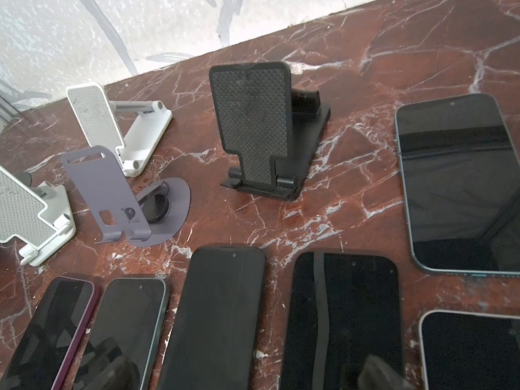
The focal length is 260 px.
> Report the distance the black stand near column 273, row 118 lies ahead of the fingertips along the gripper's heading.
14 cm.
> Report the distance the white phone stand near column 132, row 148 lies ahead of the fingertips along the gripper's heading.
30 cm.
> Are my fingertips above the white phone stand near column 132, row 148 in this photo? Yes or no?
No.
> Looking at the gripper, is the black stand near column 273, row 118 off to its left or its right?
Right.
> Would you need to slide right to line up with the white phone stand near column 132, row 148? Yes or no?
No.
